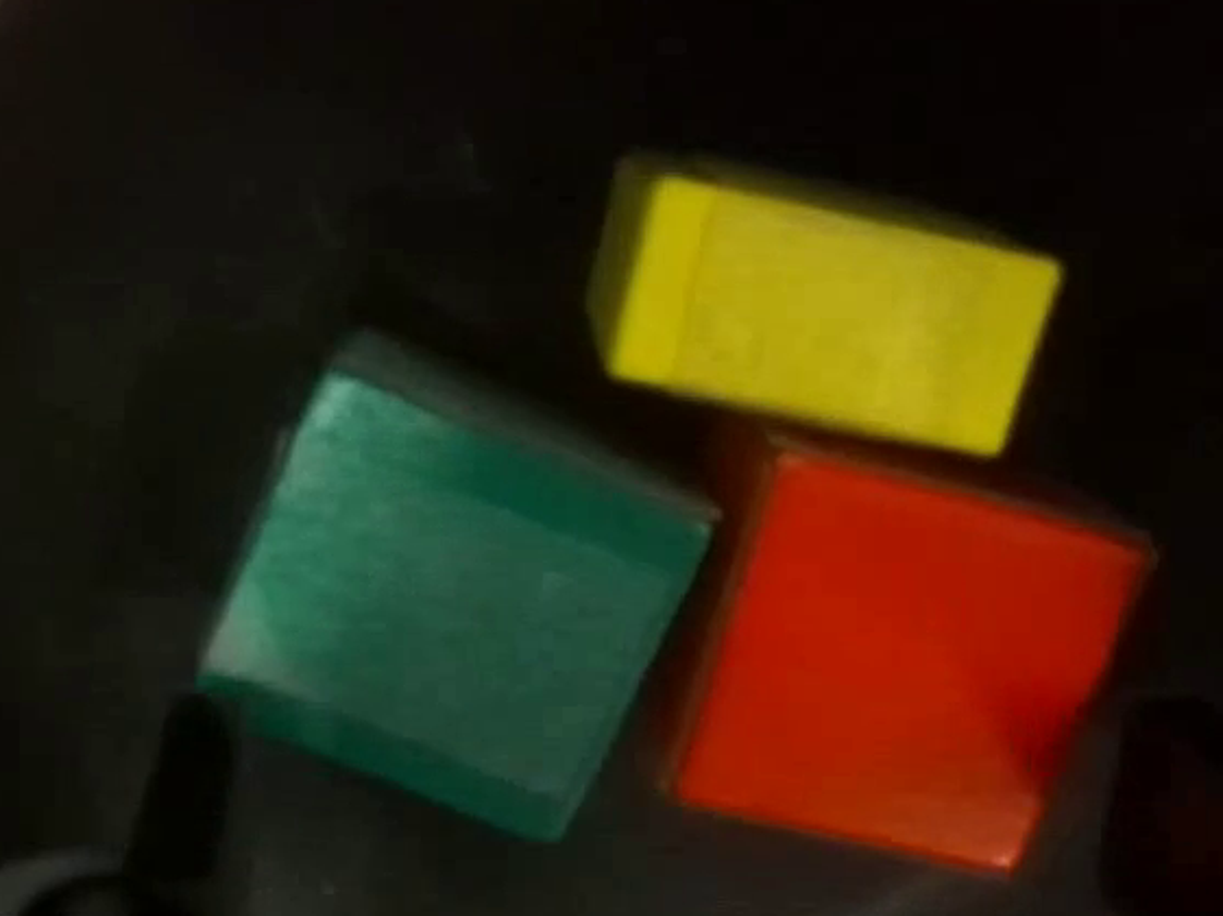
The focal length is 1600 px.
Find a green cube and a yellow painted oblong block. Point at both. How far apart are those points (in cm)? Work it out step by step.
Green cube: pixel (476, 552), depth ≈ 15.1 cm
Yellow painted oblong block: pixel (825, 306), depth ≈ 14.1 cm
Difference in the image plane ≈ 3.7 cm
Depth difference = 15.1 − 14.1 = 1.0 cm
Straight-line distance = √(difference in the image plane² + depth difference²) = √(3.7² + 1.0²) = 3.8 cm
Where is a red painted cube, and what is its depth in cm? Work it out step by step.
Location: (921, 607)
Edges: (709, 610), (1089, 696)
Span in the image = √((1089 − 709)² + (696 − 610)²) = 390 px
Physical span ≈ 3.8 cm
Distance from the camera = focal length × physical span ÷ span in the image = 1600 × 3.8 ÷ 390 = 15.6 cm
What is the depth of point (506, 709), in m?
0.157
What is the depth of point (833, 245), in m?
0.139
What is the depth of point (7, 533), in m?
0.152
